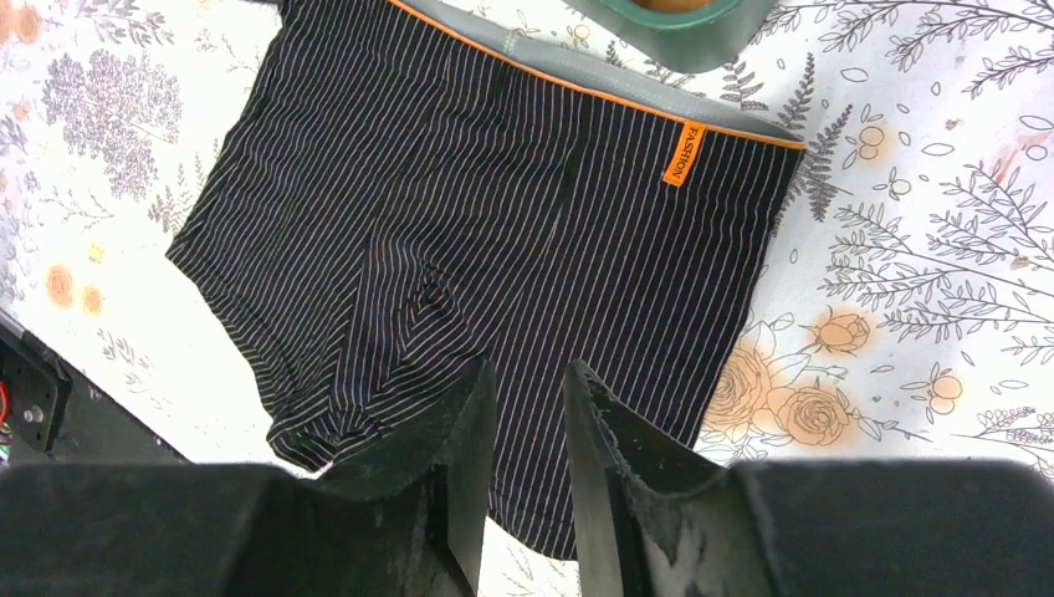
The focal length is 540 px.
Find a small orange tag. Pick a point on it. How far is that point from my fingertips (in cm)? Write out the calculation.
Where the fingertips would meet: at (529, 370), depth ≈ 14.9 cm
Small orange tag: at (690, 143), depth ≈ 24.4 cm
Ahead = object depth - fingertip depth = 24.4 - 14.9 = 9.5 cm
Right of the fingertips ≈ 7.3 cm
Down from the fingertips ≈ -9.1 cm
Straight-line distance = √(ahead² + right² + down²) = √(9.5² + 7.3² + (-9.1)²) = 15.0 cm
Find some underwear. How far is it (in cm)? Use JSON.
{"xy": [477, 198], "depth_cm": 28.9}
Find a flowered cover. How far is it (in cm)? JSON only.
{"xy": [890, 363], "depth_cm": 22.9}
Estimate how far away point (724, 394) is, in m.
0.254
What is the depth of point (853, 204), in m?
0.229
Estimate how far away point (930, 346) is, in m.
0.223
